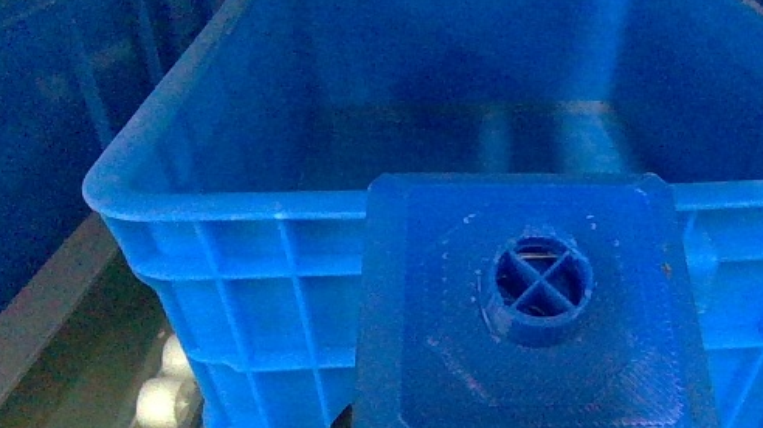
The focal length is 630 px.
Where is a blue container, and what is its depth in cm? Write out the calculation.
Location: (535, 393)
Edge pixels: (357, 352), (704, 352)
Size in the image = 704 - 357 = 347 px
Real size: about 3.9 cm
Distance from the camera = focal length * real size / size in the image = 630 * 3.9 / 347 = 7.1 cm
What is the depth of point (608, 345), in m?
0.07
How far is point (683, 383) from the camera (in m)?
0.07
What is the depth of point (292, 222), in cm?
19.9
